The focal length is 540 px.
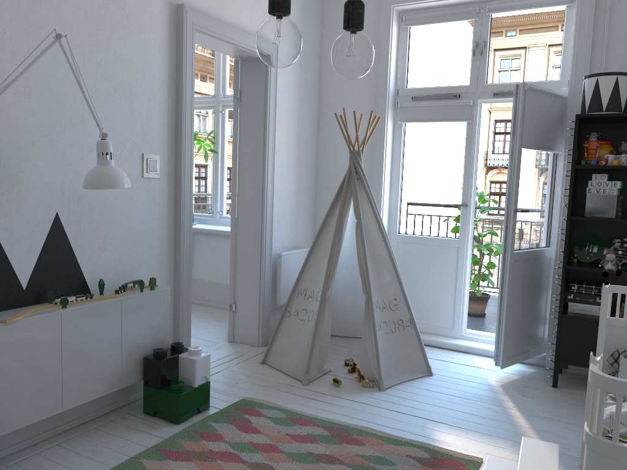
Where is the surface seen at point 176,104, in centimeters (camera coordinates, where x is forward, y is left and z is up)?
(307, 78, 76)

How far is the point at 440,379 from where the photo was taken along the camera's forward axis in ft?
11.3

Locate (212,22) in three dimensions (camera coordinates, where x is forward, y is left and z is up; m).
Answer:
(3.21, 0.60, 1.28)

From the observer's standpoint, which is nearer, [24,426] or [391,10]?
[24,426]

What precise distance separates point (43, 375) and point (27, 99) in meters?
1.17

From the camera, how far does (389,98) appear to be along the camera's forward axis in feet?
13.7

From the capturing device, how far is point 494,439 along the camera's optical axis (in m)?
2.65

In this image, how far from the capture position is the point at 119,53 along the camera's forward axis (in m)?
2.70

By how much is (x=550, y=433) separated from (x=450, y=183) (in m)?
1.99

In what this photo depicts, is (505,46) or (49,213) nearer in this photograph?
(49,213)

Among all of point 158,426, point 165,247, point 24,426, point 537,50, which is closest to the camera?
point 24,426

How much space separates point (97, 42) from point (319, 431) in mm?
2153

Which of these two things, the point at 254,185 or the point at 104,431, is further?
the point at 254,185

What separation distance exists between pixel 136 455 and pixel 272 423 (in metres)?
0.67

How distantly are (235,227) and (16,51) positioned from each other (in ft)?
6.51

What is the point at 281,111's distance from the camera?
13.2ft

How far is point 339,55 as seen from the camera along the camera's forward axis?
2.94 feet

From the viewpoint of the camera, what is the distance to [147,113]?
2894 millimetres

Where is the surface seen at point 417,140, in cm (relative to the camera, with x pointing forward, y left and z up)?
(425, -81, 77)

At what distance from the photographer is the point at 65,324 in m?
2.36

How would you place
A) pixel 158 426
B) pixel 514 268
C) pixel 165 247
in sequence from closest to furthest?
pixel 158 426
pixel 165 247
pixel 514 268

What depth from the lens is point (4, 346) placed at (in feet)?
6.99

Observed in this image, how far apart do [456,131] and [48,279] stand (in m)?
2.97
